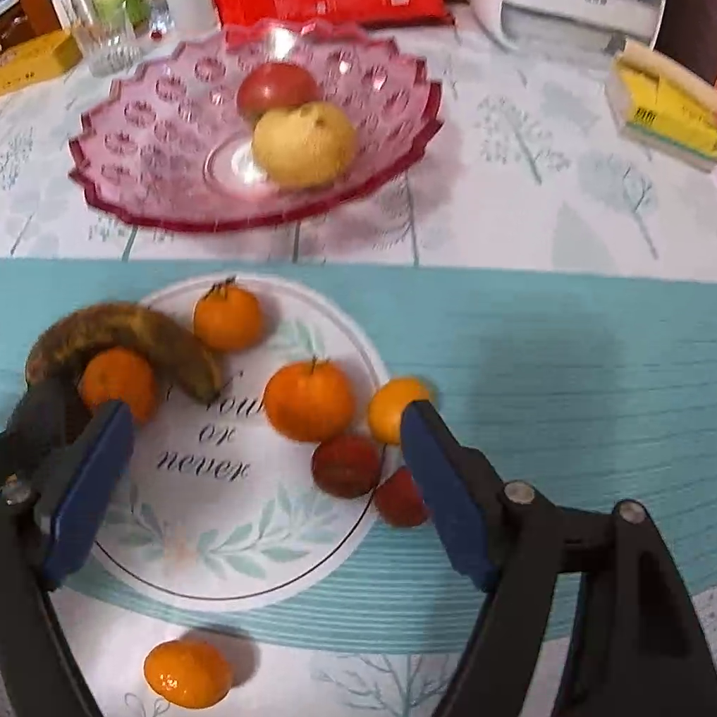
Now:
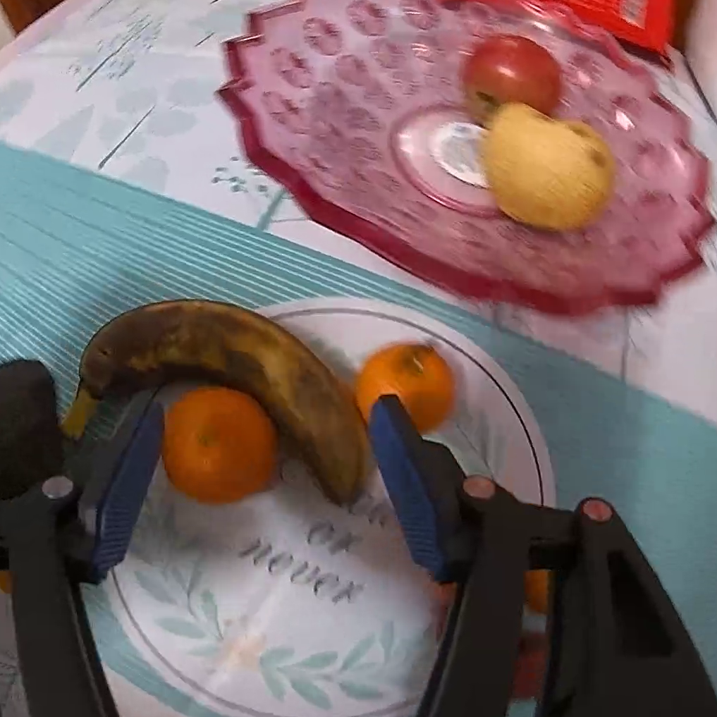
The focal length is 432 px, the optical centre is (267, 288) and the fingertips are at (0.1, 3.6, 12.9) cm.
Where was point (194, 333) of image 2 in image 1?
[88, 325]
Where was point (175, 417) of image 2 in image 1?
[85, 378]
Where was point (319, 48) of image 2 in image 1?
[138, 124]
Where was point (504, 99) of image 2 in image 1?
[264, 111]
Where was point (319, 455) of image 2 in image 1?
[184, 376]
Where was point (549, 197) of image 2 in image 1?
[294, 164]
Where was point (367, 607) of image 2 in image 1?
[259, 479]
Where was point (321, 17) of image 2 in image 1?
[135, 101]
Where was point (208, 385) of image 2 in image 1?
[104, 353]
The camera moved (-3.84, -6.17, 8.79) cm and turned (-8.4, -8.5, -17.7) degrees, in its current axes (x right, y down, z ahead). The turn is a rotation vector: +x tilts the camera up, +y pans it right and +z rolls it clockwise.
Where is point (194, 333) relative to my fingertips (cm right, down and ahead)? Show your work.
Match in image 1: (88, 325)
Lens distortion: small
Corrected for the turn = (88, 325) rotated by (8.4, 8.5, 17.7) degrees = (164, 218)
Shift in y = 218 - 333 = -115 px
Pixels from centre = 218 - 288 = -70 px
Depth = (focal length * move down - pixels from centre * move ahead) / shift = (432 * (-6.17) - (-70) * 8.79) / (-115) = (-2665.44 - (-615.3)) / (-115) = -2050.14 / (-115) = 17.8 cm
Right of the camera = (x - centre x) * depth / focal length = (194 - 267) * 17.8 / 432 = -3.0 cm
Down from the camera = (y - centre y) * depth / focal length = (333 - 288) * 17.8 / 432 = 1.9 cm
Offset = (right, down, depth) - fingertips = (-3.0, 1.9, 17.8) - (0.1, 3.6, 12.9) = (-3.1, -1.7, 4.9) cm
Between the fingers? no
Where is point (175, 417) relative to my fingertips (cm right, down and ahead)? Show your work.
Match in image 1: (85, 378)
Lens distortion: large, but it mostly cancels out here
Corrected for the turn = (85, 378) rotated by (8.4, 8.5, 17.7) degrees = (149, 265)
Shift in y = 265 - 417 = -152 px
Pixels from centre = 265 - 288 = -23 px
Depth = (focal length * move down - pixels from centre * move ahead) / shift = (432 * (-6.17) - (-23) * 8.79) / (-152) = (-2665.44 - (-202.17)) / (-152) = -2463.27 / (-152) = 16.2 cm
Right of the camera ~ -3.6 cm
Down from the camera ~ 5.1 cm
Offset = (right, down, depth) - fingertips = (-3.6, 5.1, 16.2) - (0.1, 3.6, 12.9) = (-3.7, 1.5, 3.3) cm
Between the fingers? no
